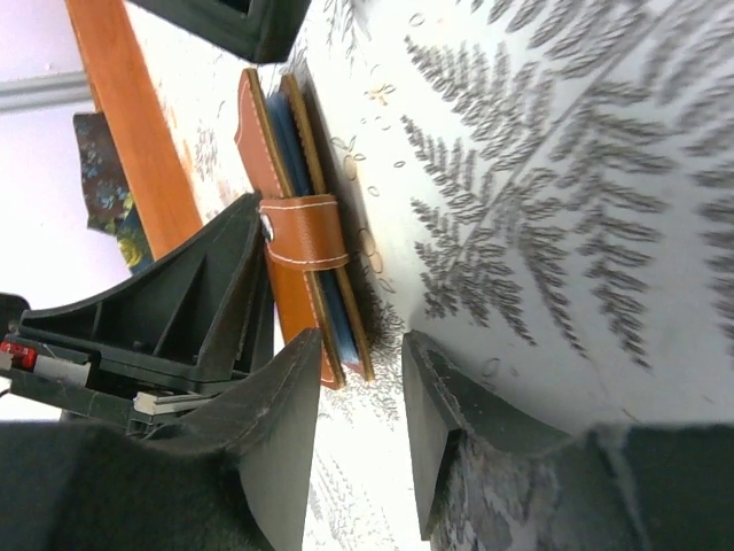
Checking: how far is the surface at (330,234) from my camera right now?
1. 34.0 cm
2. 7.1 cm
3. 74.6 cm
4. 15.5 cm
4. 15.5 cm
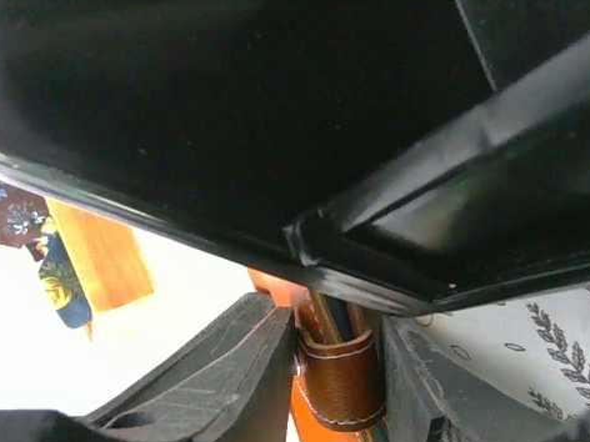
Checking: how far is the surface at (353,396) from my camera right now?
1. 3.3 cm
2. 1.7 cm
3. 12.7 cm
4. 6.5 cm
3. 12.7 cm
